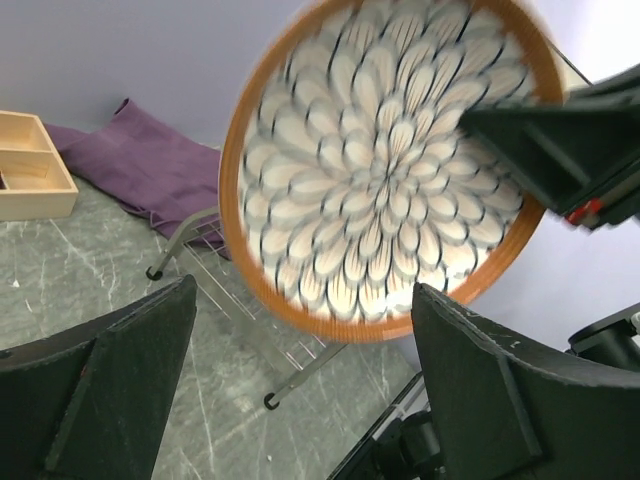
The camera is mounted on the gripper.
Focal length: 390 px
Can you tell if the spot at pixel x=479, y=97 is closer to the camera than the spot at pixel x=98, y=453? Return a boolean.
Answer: false
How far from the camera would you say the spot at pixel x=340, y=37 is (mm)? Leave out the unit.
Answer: 176
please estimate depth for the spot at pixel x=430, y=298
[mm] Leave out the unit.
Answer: 123
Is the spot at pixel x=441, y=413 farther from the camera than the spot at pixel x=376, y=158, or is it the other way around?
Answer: spot at pixel x=376, y=158
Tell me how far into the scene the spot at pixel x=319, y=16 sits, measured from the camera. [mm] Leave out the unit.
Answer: 161
